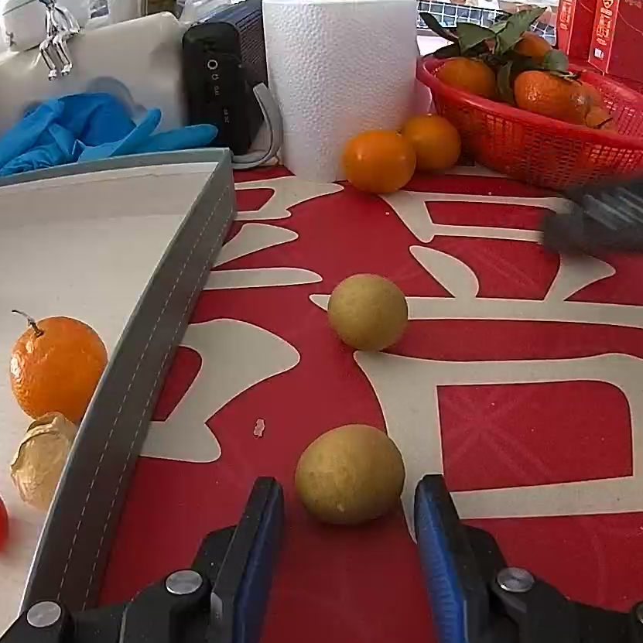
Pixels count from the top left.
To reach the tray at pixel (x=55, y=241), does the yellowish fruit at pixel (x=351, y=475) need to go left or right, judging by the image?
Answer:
left
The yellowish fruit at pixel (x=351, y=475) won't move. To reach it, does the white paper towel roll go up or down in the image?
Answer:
down
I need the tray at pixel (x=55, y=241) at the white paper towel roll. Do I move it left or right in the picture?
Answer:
right
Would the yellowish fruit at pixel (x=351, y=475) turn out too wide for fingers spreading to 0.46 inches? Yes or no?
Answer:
Yes
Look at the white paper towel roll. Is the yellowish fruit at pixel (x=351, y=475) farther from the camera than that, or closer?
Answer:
closer
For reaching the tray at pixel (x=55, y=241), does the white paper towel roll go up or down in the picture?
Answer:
down
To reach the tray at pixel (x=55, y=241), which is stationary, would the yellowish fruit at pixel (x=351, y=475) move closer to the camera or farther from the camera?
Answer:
farther
